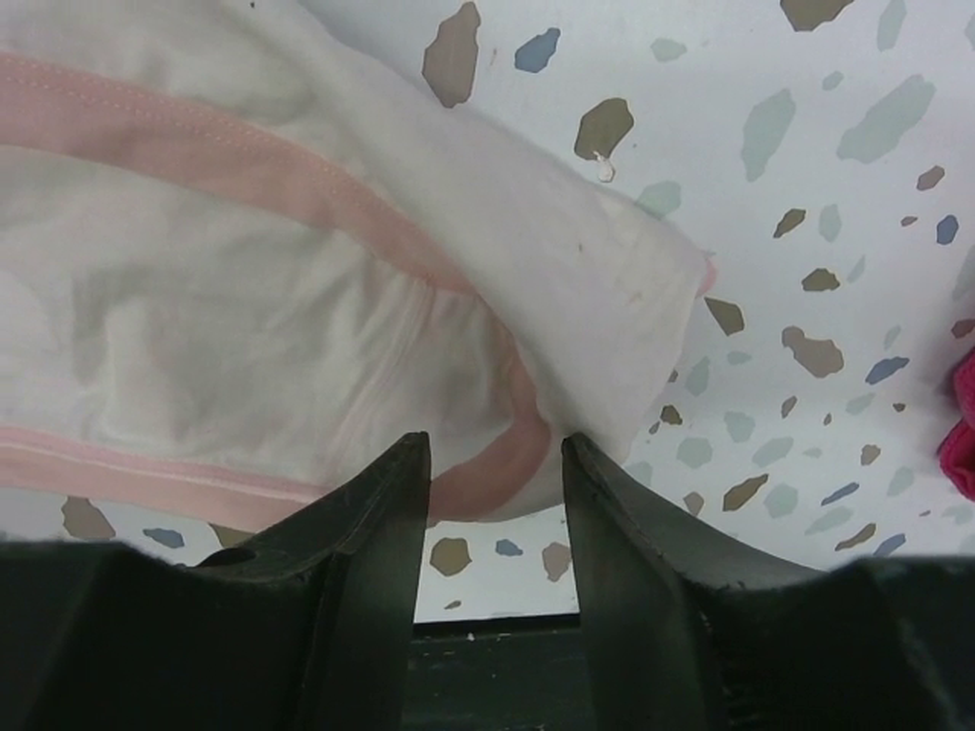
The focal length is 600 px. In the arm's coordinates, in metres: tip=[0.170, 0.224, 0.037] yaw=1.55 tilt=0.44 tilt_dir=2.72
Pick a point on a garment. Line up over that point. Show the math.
Garment: at (279, 265)
Going straight down, the gripper lands at: (478, 396)
Gap right in the picture ≈ -0.049 m
Gap up in the picture ≈ 0.041 m
Picture right, in the arm's axes = (cos(yaw), sin(yaw)) = (cos(1.55), sin(1.55)) = (0.021, 1.000)
Picture up, in the arm's axes = (-sin(yaw), cos(yaw)) = (-1.000, 0.021)
Move = gap right * picture right + gap up * picture up = -0.049 * (0.021, 1.000) + 0.041 * (-1.000, 0.021) = (-0.042, -0.048) m
Target = tip + move = (0.170, 0.224) + (-0.042, -0.048) = (0.128, 0.176) m
Distance to move = sqrt((-0.042)^2 + (-0.048)^2) = 0.064 m
Lined up to begin with (within 0.02 m)? 0.064 >= 0.02, so no
